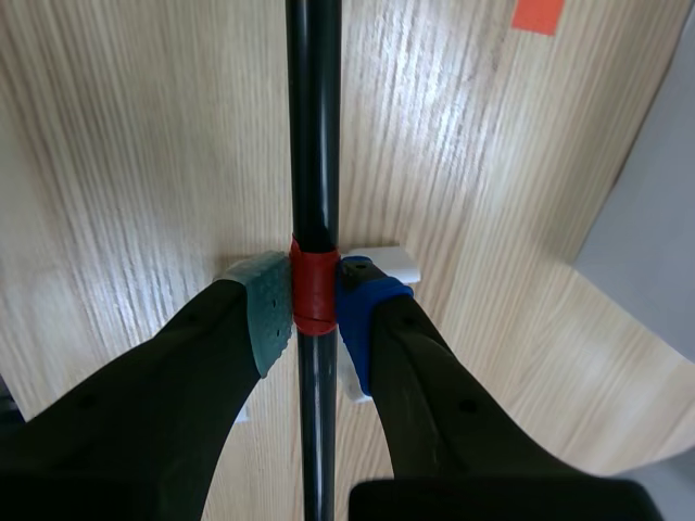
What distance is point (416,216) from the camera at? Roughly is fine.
19 cm.
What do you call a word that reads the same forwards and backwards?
A palindrome.
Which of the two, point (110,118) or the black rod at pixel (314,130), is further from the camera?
Point (110,118).
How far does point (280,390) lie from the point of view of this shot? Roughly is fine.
23 cm.
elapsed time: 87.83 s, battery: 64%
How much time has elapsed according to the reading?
The elapsed time is 87.83 s.
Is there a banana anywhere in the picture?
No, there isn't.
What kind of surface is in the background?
It is a light surface with a wood-grain look.
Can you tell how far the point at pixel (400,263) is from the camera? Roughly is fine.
18 cm.
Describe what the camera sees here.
Two dark gripper fingers, one with a teal tip and one with a blue tip, are closed around a black rod at a part wrapped in red. Behind it is a light surface with wood grain, with some white pieces near the fingertips and an orange-red patch near the top. A plain grey area shows at the right.
